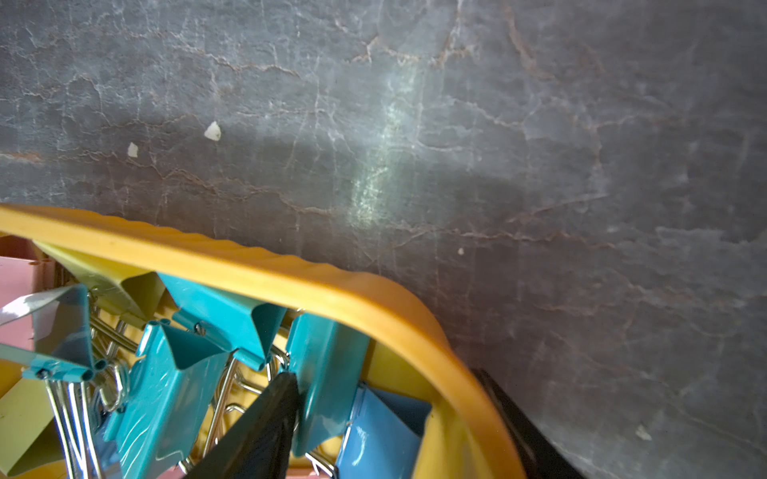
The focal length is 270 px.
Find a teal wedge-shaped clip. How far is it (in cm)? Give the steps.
Location: (153, 430)
Endpoints: (129, 392), (201, 423)
Apparent span = sqrt((201 - 129)**2 + (423 - 392)**2) = 78 px
True span ~ 3.1 cm
Distance = focal length * true span / apparent span = 270 * 3.1 / 78 = 10.7 cm
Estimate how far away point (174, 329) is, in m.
0.110
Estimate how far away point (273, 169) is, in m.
0.127
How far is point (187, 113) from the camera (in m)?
0.134
